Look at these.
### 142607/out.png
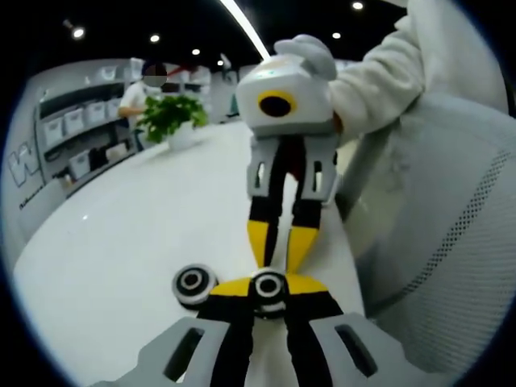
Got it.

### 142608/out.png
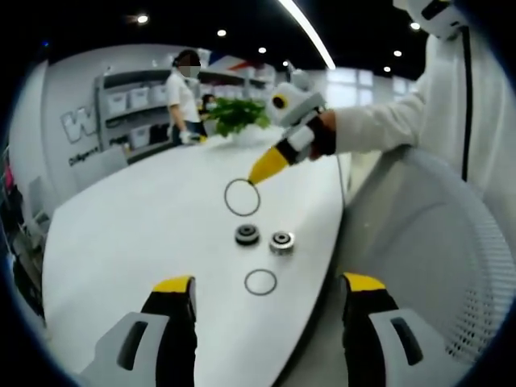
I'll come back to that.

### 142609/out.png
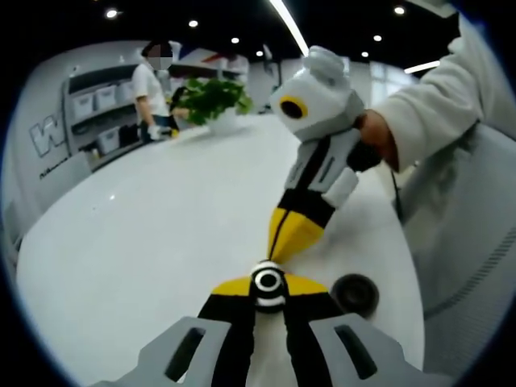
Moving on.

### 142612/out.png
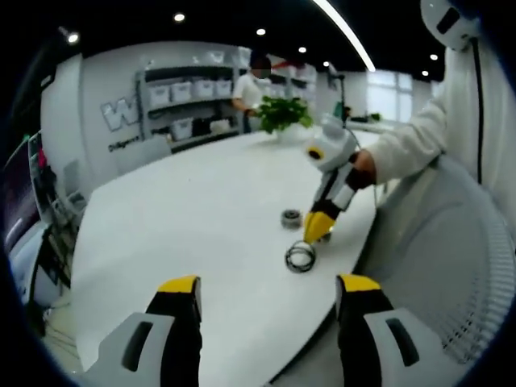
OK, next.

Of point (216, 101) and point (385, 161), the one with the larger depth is point (216, 101).
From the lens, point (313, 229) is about 0.237 m away.
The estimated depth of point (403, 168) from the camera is 0.244 m.
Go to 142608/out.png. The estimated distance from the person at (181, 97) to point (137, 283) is 1.456 m.
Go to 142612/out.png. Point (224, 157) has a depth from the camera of 0.815 m.
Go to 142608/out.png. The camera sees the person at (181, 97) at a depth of 1.145 m.
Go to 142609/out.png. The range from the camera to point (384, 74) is 3.064 m.
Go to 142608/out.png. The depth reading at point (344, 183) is 0.484 m.
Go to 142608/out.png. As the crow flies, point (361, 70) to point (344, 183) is 5.381 m.
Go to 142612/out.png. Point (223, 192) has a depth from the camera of 0.480 m.
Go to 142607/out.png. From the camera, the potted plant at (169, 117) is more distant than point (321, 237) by 0.433 m.
